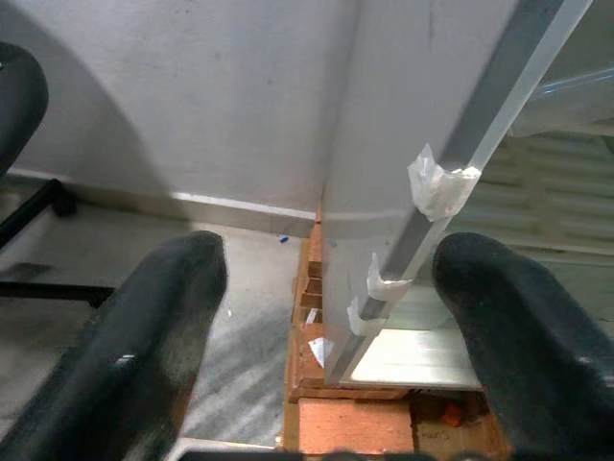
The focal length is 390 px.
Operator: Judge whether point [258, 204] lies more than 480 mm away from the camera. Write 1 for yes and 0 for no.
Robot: 1
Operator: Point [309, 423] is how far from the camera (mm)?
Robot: 683 mm.
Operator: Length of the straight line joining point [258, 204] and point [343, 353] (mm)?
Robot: 518 mm.
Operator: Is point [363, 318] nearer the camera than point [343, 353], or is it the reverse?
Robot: Point [363, 318].
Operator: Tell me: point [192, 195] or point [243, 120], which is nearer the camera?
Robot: Point [243, 120].
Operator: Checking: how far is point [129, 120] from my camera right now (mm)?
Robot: 769 mm.
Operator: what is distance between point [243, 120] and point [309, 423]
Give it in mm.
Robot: 576 mm.
